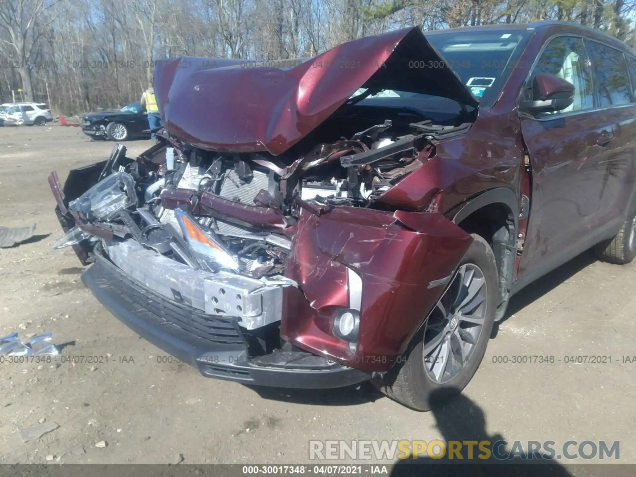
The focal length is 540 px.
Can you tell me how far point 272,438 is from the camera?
2742 millimetres

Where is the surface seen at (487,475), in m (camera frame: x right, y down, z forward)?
(0.80, 1.12, 2.55)

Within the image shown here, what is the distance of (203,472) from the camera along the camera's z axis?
8.19 ft

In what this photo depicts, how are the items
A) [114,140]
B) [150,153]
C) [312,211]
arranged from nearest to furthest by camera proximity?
[312,211]
[150,153]
[114,140]

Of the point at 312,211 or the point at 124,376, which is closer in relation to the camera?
the point at 312,211

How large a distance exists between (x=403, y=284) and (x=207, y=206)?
4.28 feet

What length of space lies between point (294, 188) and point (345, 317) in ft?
2.69

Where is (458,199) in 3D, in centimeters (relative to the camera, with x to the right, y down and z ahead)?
(66, -18, 254)

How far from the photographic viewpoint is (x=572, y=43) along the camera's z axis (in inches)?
153

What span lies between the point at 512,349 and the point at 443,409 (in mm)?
926

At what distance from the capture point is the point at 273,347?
8.29 ft

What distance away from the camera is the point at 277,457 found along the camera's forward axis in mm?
2615

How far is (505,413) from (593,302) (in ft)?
6.61

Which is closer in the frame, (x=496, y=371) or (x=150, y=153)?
(x=496, y=371)

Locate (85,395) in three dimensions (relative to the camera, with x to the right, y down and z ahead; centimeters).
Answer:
(-133, 89, 308)

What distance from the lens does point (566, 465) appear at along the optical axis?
2.61 m

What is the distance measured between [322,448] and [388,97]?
2320 millimetres

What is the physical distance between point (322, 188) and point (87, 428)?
174 cm

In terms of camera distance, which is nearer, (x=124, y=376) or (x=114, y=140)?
(x=124, y=376)

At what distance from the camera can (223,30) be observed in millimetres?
23516

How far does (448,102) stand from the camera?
10.7 feet

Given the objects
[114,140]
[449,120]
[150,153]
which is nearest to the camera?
[449,120]

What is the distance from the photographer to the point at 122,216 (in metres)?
3.31
